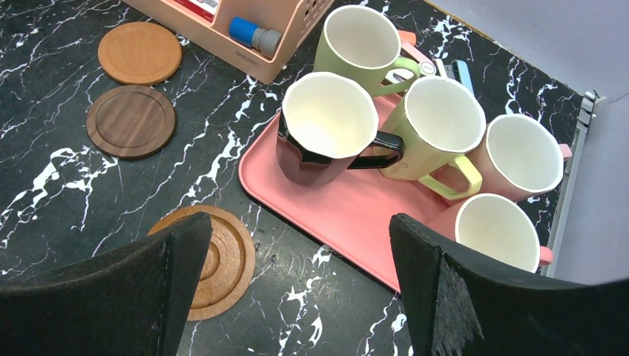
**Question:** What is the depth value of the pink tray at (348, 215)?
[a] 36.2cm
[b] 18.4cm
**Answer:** a

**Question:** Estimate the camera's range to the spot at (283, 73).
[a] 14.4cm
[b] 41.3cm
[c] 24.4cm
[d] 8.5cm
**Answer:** b

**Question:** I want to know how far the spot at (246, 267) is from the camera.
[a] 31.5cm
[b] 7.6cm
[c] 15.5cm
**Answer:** a

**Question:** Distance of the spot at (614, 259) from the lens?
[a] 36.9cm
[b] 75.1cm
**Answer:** a

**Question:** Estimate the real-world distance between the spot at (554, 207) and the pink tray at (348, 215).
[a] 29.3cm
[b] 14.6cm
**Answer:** a

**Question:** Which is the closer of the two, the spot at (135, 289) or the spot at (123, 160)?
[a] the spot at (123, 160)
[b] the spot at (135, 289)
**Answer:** b

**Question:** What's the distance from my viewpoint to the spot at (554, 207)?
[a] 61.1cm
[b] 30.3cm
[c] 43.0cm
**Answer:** c

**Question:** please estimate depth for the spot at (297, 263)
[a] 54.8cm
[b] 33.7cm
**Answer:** b

